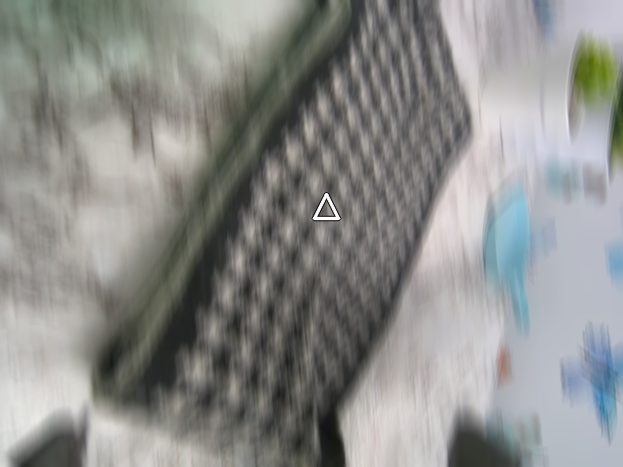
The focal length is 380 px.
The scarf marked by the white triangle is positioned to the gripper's right.
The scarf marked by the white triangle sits 0.254 m from the camera.
